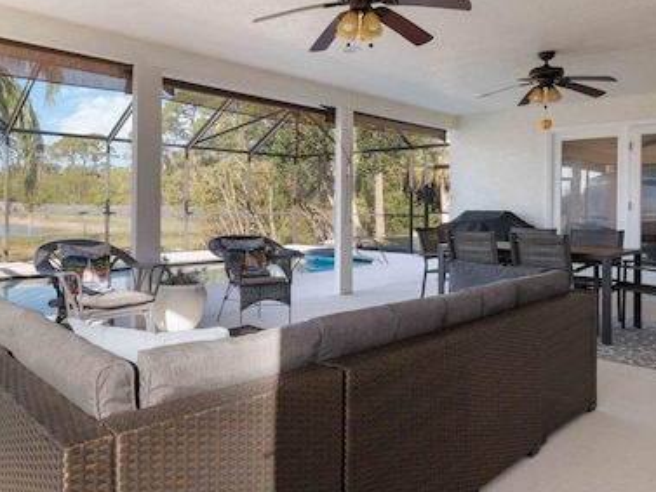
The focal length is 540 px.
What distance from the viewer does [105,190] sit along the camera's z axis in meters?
8.18

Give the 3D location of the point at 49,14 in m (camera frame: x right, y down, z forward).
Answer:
(-2.04, -1.69, 3.67)

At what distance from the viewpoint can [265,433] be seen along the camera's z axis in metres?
1.25

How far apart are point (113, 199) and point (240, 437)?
7.55 m

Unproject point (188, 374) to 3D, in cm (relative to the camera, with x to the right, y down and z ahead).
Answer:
(-32, 29, 121)

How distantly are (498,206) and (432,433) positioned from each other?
22.4 feet

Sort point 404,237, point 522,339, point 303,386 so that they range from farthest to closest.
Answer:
point 404,237 > point 522,339 > point 303,386

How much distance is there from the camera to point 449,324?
78.2 inches

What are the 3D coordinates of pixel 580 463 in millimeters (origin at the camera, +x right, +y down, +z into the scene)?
(1028, 895, 2366)

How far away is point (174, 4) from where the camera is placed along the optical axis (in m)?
3.52

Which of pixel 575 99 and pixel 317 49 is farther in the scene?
pixel 575 99

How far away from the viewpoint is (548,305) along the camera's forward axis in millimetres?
2489

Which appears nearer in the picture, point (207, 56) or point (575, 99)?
point (207, 56)

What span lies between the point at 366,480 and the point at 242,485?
0.44 metres

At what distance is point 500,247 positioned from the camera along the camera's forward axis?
15.9 feet

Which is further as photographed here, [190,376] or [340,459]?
[340,459]

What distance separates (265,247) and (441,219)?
20.4 ft

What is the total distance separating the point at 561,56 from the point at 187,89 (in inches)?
136

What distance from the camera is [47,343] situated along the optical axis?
4.24 ft

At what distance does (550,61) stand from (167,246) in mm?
7073

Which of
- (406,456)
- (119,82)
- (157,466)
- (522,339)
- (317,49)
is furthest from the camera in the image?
(119,82)

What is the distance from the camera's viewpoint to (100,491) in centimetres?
96

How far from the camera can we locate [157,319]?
4344 mm
